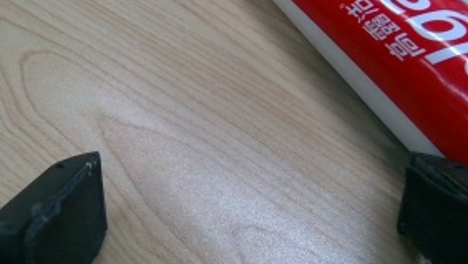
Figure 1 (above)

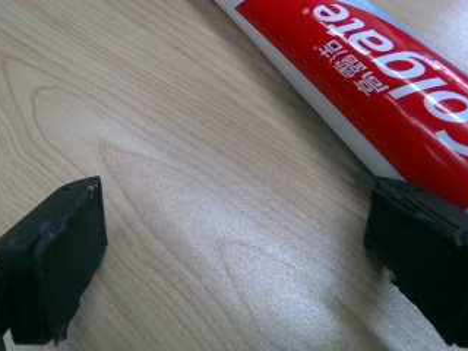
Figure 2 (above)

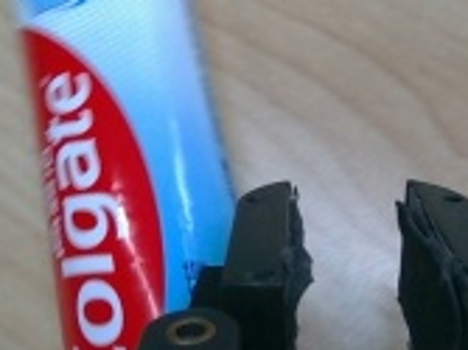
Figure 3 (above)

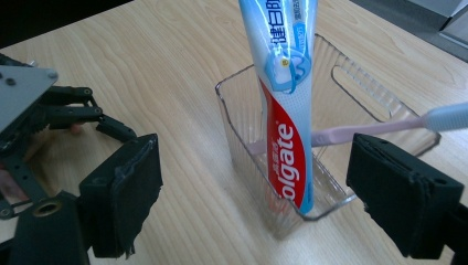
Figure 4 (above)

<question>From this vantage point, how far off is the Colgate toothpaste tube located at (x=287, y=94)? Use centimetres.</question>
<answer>The estimated depth of the Colgate toothpaste tube located at (x=287, y=94) from the camera is 15.2 centimeters.</answer>
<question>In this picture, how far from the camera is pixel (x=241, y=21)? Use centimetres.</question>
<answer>Pixel (x=241, y=21) lies at roughly 39.0 centimeters from the camera.</answer>
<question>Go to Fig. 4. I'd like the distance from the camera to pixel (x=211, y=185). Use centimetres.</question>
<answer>From where the picture was taken, pixel (x=211, y=185) is about 24.1 centimeters away.</answer>
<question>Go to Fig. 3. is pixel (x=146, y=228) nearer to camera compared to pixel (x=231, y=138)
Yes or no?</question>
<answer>yes</answer>
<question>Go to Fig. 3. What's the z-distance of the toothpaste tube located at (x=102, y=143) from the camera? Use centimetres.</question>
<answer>The toothpaste tube located at (x=102, y=143) sits 13.7 centimeters from the camera.</answer>
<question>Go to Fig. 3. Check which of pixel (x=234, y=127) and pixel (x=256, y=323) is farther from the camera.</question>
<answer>Between pixel (x=234, y=127) and pixel (x=256, y=323), the one lying at greater depth is pixel (x=234, y=127).</answer>
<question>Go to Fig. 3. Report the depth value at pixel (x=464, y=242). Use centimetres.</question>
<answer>The range from the camera to pixel (x=464, y=242) is 8.0 centimeters.</answer>
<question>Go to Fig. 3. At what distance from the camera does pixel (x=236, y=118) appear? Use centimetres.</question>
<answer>Judging by eye, pixel (x=236, y=118) is 15.6 centimeters from the camera.</answer>
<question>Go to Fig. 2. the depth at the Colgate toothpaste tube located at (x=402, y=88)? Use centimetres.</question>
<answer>Relative to the camera, the Colgate toothpaste tube located at (x=402, y=88) sits at a depth of 9.3 centimeters.</answer>
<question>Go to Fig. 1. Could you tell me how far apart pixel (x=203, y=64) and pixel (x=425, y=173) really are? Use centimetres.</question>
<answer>The real-world distance between pixel (x=203, y=64) and pixel (x=425, y=173) is approximately 8.2 centimeters.</answer>
